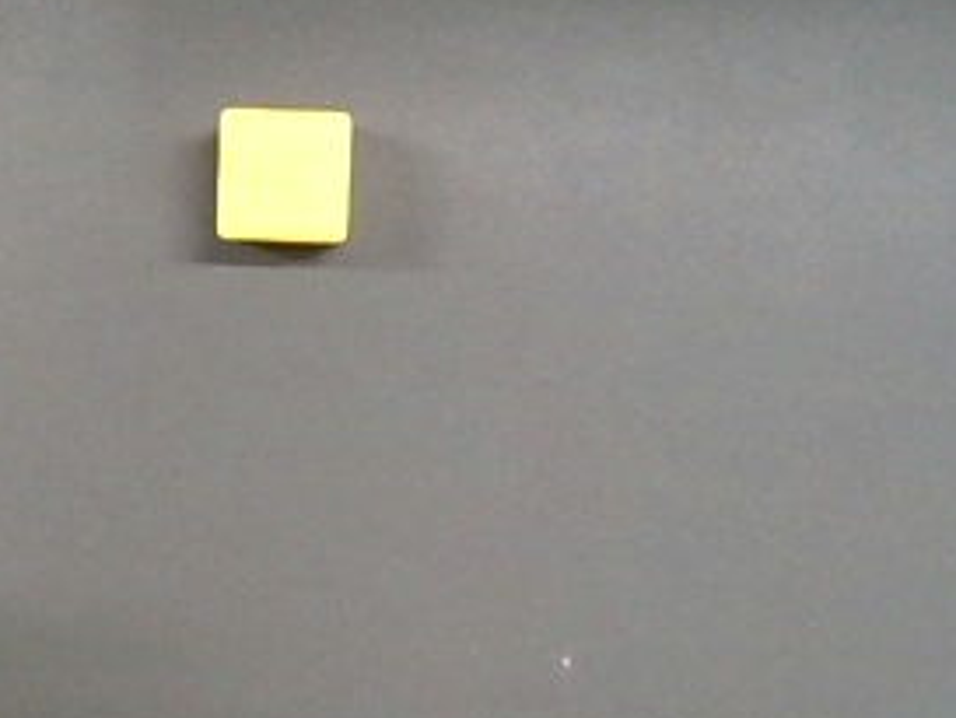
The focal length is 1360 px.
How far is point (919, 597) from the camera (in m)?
0.582
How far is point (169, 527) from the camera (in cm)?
58.7
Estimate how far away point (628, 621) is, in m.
0.587
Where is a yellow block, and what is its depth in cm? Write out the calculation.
Position in the image: (281, 159)
Edges: (285, 110), (285, 243)
Span in the image = 243 − 110 = 133 px
Physical span ≈ 5.1 cm
Distance = focal length × physical span ÷ span in the image = 1360 × 5.1 ÷ 133 = 52.2 cm
